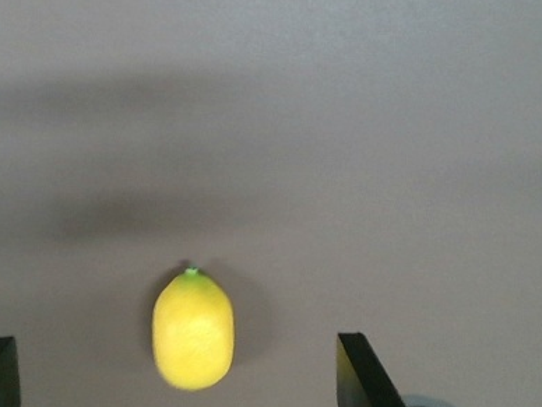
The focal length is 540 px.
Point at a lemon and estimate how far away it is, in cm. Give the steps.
Position in the image: (193, 330)
Endpoints: (193, 267), (193, 389)
Size in pixels = 389 - 267 = 122 px
Physical size ≈ 8.7 cm
Depth = focal length · physical size / size in pixels = 540 · 8.7 / 122 = 38.5 cm
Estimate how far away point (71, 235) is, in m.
0.43
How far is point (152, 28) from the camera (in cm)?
39.4
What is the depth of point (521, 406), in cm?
44.9
